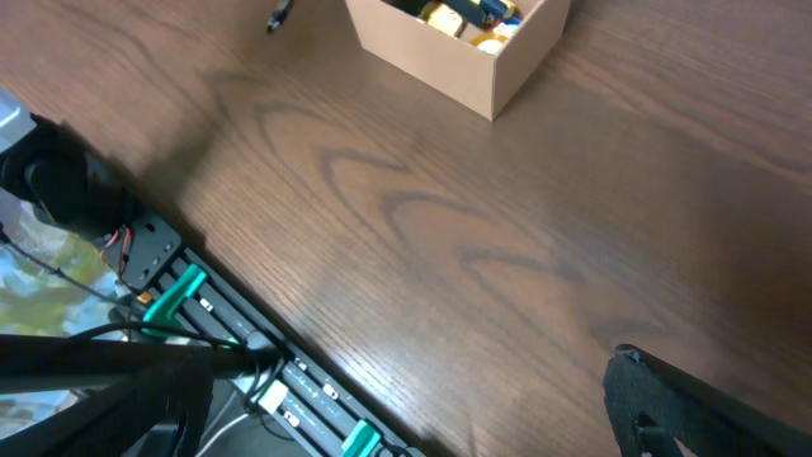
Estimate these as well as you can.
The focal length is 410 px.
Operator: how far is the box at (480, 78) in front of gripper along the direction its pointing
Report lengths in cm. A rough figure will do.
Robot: 34 centimetres from the fingertips.
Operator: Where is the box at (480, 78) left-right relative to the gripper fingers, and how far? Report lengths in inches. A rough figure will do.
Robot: It's 3 inches right.
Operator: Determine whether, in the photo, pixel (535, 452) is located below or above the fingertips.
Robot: In the photo, pixel (535, 452) is below the fingertips.
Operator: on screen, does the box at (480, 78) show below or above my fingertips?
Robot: In the image, the box at (480, 78) is above the fingertips.
